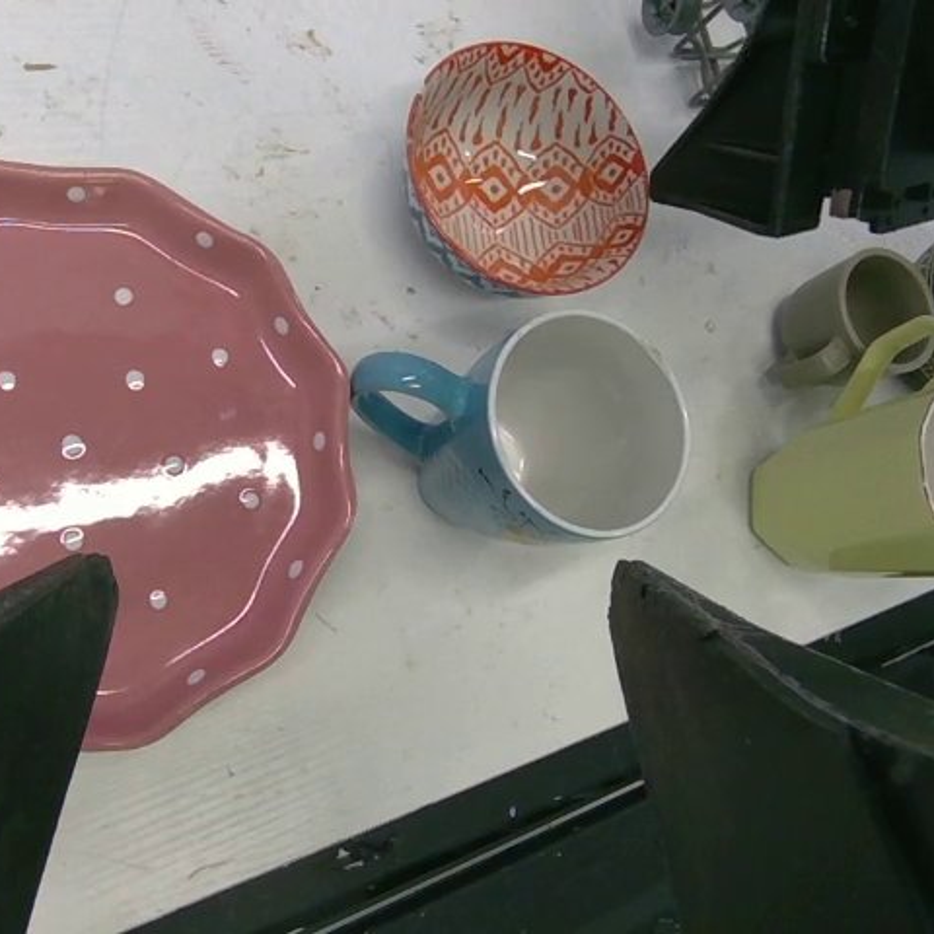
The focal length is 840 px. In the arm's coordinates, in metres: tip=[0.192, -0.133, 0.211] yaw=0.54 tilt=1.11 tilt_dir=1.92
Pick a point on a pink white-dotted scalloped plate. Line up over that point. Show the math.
Pink white-dotted scalloped plate: pixel (24, 436)
Going straight down, the gripper lands at: (221, 603)
Error right in the picture: about -0.067 m
Error up in the picture: about 0.053 m
Picture right, in the arm's axes = (cos(yaw), sin(yaw)) = (cos(0.54), sin(0.54)) = (0.858, 0.514)
Picture up, in the arm's axes = (-sin(yaw), cos(yaw)) = (-0.514, 0.858)
Move = error right * picture right + error up * picture up = -0.067 * (0.858, 0.514) + 0.053 * (-0.514, 0.858) = (-0.085, 0.011) m
Goal = tip + move = (0.192, -0.133) + (-0.085, 0.011) = (0.107, -0.122) m
Distance to move = sqrt((-0.085)^2 + 0.011^2) = 0.086 m
Lined up to begin with (within 0.02 m)? 0.086 >= 0.02, so no
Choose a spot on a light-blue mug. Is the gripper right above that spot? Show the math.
Light-blue mug: pixel (563, 429)
Going straight down, the gripper lands at: (221, 603)
Error right in the picture: about 0.142 m
Error up in the picture: about 0.076 m
Picture right, in the arm's axes = (cos(yaw), sin(yaw)) = (cos(0.54), sin(0.54)) = (0.858, 0.514)
Picture up, in the arm's axes = (-sin(yaw), cos(yaw)) = (-0.514, 0.858)
Move = error right * picture right + error up * picture up = 0.142 * (0.858, 0.514) + 0.076 * (-0.514, 0.858) = (0.083, 0.138) m
Goal = tip + move = (0.192, -0.133) + (0.083, 0.138) = (0.275, 0.005) m
Distance to move = sqrt(0.083^2 + 0.138^2) = 0.161 m
Lined up (within 0.02 m)? 0.161 >= 0.02, so no
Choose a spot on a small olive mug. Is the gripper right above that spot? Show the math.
Small olive mug: pixel (841, 312)
Going straight down, the gripper lands at: (221, 603)
Error right in the picture: about 0.300 m
Error up in the picture: about 0.148 m
Picture right, in the arm's axes = (cos(yaw), sin(yaw)) = (cos(0.54), sin(0.54)) = (0.858, 0.514)
Picture up, in the arm's axes = (-sin(yaw), cos(yaw)) = (-0.514, 0.858)
Move = error right * picture right + error up * picture up = 0.300 * (0.858, 0.514) + 0.148 * (-0.514, 0.858) = (0.181, 0.281) m
Goal = tip + move = (0.192, -0.133) + (0.181, 0.281) = (0.373, 0.148) m
Distance to move = sqrt(0.181^2 + 0.281^2) = 0.334 m
Lined up (within 0.02 m)? 0.334 >= 0.02, so no
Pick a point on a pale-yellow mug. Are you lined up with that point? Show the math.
Pale-yellow mug: pixel (911, 477)
Going straight down, the gripper lands at: (221, 603)
Error right in the picture: about 0.267 m
Error up in the picture: about 0.053 m
Picture right, in the arm's axes = (cos(yaw), sin(yaw)) = (cos(0.54), sin(0.54)) = (0.858, 0.514)
Picture up, in the arm's axes = (-sin(yaw), cos(yaw)) = (-0.514, 0.858)
Move = error right * picture right + error up * picture up = 0.267 * (0.858, 0.514) + 0.053 * (-0.514, 0.858) = (0.202, 0.183) m
Goal = tip + move = (0.192, -0.133) + (0.202, 0.183) = (0.394, 0.050) m
Distance to move = sqrt(0.202^2 + 0.183^2) = 0.273 m
Lined up (within 0.02 m)? 0.273 >= 0.02, so no
